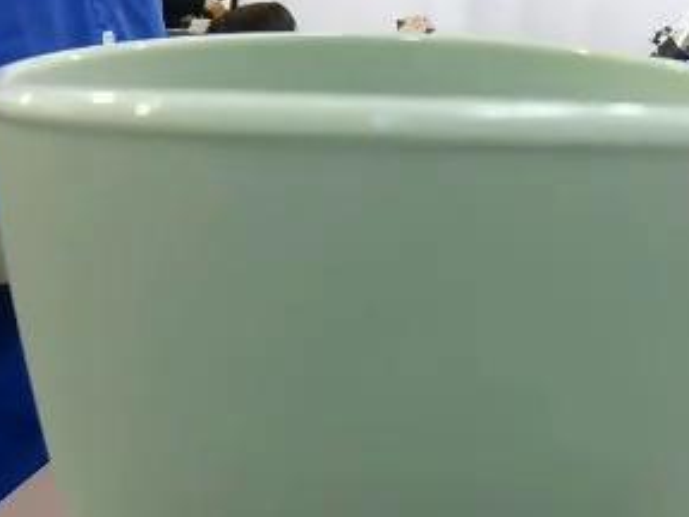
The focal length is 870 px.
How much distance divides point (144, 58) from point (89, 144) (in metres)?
0.041

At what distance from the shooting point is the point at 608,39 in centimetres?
302.3

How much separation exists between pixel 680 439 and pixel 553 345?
0.055 feet

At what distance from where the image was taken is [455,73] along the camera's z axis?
0.111 meters

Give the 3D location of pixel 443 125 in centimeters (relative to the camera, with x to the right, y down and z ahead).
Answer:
(0.6, -0.8, 5.0)

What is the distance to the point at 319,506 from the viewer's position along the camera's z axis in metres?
0.061

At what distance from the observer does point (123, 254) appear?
0.057 metres

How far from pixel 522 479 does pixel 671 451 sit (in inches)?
0.52

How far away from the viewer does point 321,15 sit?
9.454ft

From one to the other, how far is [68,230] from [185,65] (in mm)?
44

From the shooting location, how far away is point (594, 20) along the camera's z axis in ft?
9.868

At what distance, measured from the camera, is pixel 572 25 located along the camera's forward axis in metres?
3.013

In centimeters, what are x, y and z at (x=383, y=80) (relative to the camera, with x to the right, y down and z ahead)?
(0.5, -2.3, 11.1)

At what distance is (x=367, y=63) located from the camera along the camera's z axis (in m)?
0.110

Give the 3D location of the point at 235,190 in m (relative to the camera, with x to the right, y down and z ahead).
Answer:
(-0.007, -0.004, 0.053)

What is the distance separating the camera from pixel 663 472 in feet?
0.209

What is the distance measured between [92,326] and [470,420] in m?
0.028
